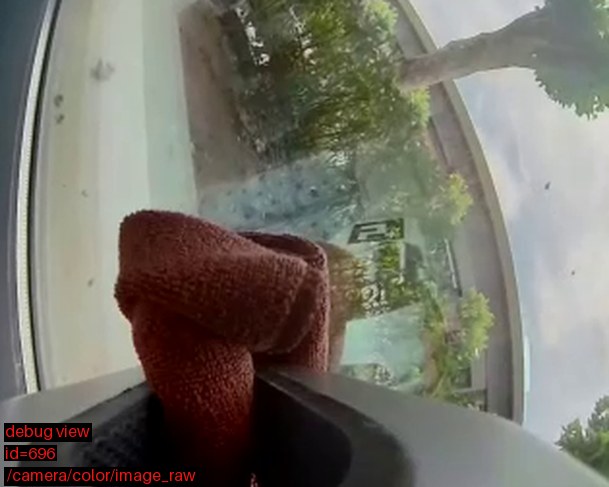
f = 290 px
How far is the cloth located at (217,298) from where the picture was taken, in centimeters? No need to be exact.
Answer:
About 8 centimeters from the camera.
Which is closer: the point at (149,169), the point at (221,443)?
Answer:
the point at (221,443)
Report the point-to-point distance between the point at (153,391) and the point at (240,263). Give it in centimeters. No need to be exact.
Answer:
~5 centimeters
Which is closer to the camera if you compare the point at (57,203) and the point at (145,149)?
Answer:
the point at (57,203)
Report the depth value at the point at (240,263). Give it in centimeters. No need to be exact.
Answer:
I'd estimate 9 centimeters.
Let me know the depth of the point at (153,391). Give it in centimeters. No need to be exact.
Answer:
About 8 centimeters from the camera.
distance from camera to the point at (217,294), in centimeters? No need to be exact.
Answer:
It's 8 centimeters away.
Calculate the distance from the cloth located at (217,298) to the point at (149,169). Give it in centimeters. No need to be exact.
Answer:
Around 53 centimeters, point to point.
